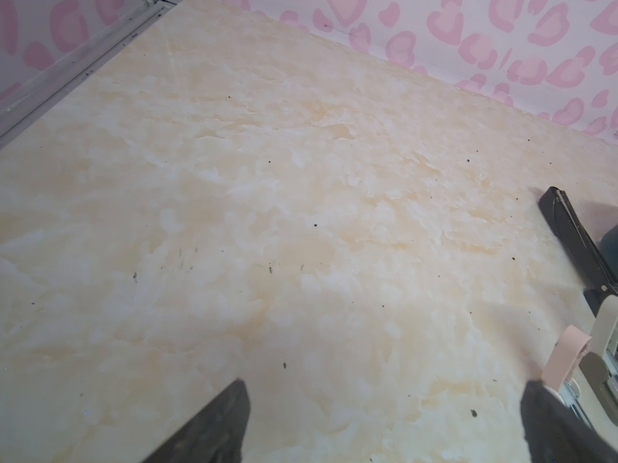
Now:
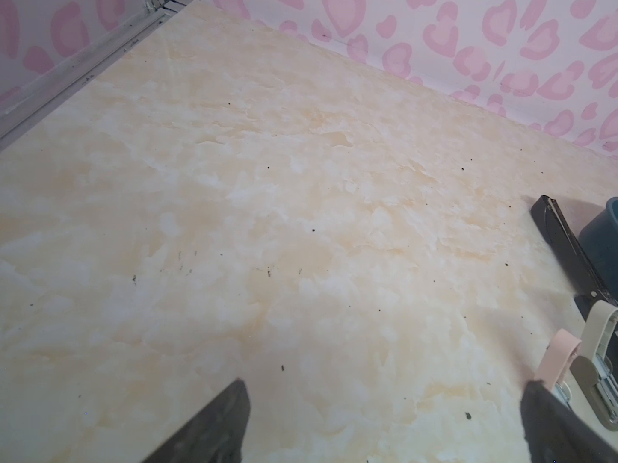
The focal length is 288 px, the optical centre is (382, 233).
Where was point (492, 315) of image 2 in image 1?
[498, 311]
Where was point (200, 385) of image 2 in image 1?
[202, 383]
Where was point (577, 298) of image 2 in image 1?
[586, 292]
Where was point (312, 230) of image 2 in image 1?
[314, 225]
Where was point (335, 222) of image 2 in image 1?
[337, 217]
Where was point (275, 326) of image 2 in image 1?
[277, 323]
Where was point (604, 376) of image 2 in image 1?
[614, 373]
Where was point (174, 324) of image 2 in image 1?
[175, 322]
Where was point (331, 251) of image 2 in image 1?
[333, 246]
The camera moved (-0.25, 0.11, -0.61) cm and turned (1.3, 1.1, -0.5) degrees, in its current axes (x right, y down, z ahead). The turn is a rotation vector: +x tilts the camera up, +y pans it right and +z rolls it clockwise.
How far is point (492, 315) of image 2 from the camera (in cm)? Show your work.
Match in image 1: (498, 311)
Lens distortion: small
With the camera's turn undone = (498, 311) rotated by (-1.3, -1.1, 0.5) degrees = (492, 318)
Shift in y = 318 - 315 = 3 px, too small to triangulate
Estimated depth ~ 30.4 cm
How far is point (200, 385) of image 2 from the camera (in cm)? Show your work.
Match in image 1: (202, 383)
Lens distortion: small, but non-square pixels can throw off triangulation
Estimated depth ~ 19.5 cm
